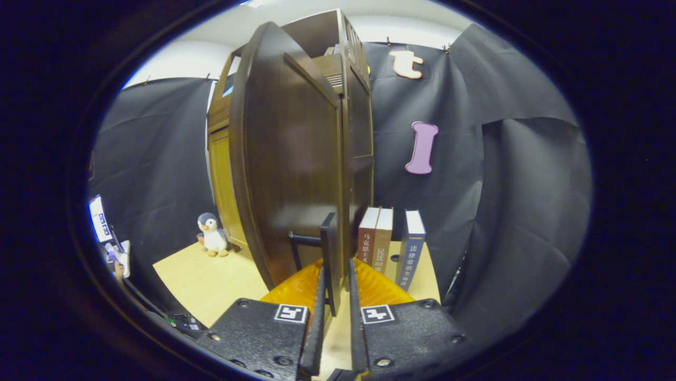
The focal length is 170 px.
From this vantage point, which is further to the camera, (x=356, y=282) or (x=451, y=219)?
(x=451, y=219)

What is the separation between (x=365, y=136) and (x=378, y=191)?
19.62 inches

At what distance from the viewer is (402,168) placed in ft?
2.81

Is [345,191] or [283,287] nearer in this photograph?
[283,287]

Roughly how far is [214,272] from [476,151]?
4.933 ft

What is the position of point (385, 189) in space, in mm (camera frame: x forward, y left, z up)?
(911, -255, 36)

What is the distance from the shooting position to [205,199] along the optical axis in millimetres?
899

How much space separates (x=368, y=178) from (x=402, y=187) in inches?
16.29

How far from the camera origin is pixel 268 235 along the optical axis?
0.365ft

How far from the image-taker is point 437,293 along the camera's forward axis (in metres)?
0.40

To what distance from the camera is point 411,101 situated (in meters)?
0.74

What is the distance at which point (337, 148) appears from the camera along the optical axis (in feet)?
1.03

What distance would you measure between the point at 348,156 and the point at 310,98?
7.32 inches

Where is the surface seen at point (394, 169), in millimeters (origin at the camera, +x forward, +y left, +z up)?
(868, -296, 158)

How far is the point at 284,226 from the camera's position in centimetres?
13.3

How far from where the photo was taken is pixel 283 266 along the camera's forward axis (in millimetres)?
127

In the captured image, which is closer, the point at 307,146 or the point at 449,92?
the point at 307,146
